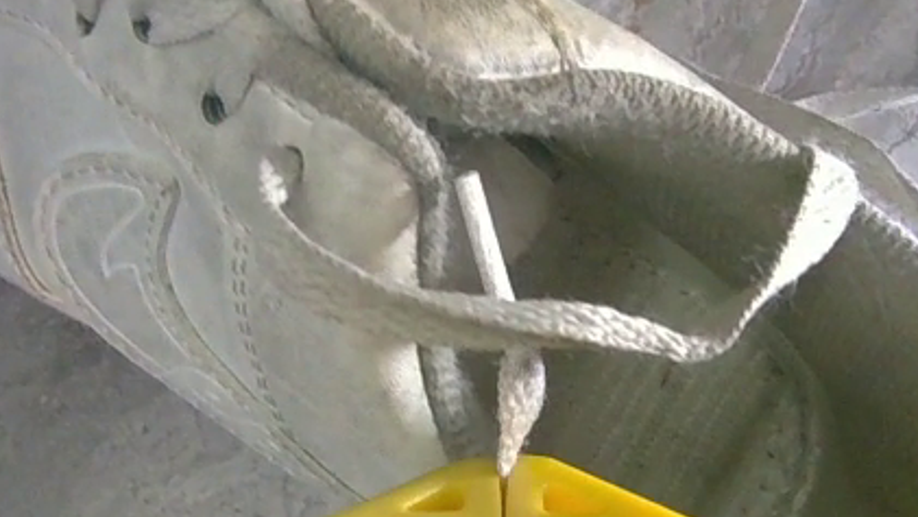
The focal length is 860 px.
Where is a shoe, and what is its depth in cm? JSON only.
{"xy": [114, 25], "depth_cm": 10.0}
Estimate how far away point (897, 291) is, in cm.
11.2
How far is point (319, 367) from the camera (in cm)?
9.4
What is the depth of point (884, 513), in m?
0.124
